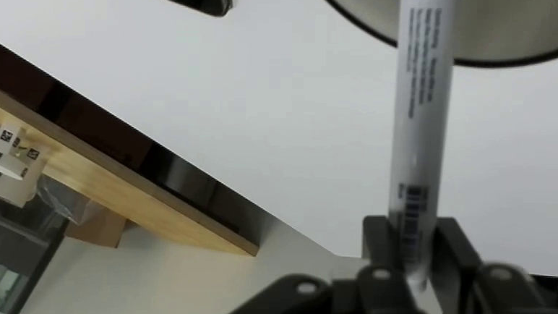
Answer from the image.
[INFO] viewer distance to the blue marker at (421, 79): 5.3 in
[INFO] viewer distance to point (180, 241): 70.0 in
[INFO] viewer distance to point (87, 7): 17.5 in
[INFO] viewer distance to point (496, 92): 12.1 in
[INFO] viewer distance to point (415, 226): 5.9 in
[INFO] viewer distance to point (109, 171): 49.7 in
